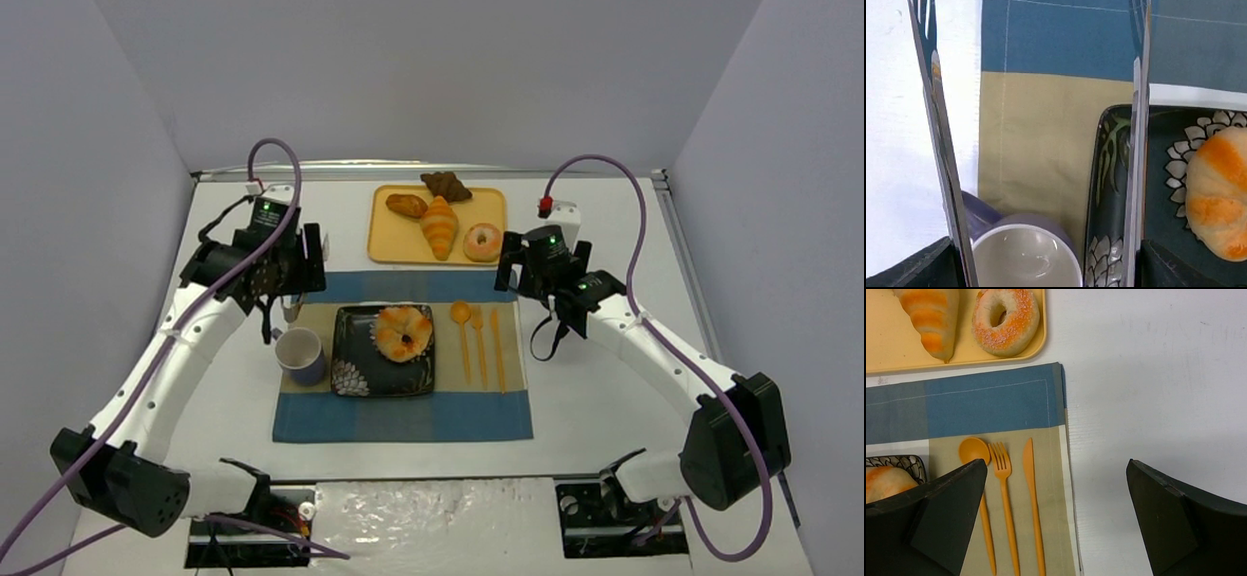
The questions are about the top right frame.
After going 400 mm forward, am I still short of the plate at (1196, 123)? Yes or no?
no
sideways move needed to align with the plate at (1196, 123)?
right: 5 in
